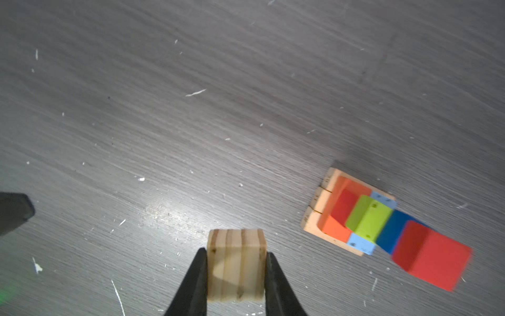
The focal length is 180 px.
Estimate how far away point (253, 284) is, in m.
0.088
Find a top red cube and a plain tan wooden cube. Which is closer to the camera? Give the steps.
Top red cube: at (434, 258), depth ≈ 11.0 cm
Plain tan wooden cube: at (235, 247), depth ≈ 8.8 cm
Compare the depths: 8.8 < 11.0
Closer to the camera: plain tan wooden cube
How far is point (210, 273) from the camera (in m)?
0.087
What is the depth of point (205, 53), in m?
0.199
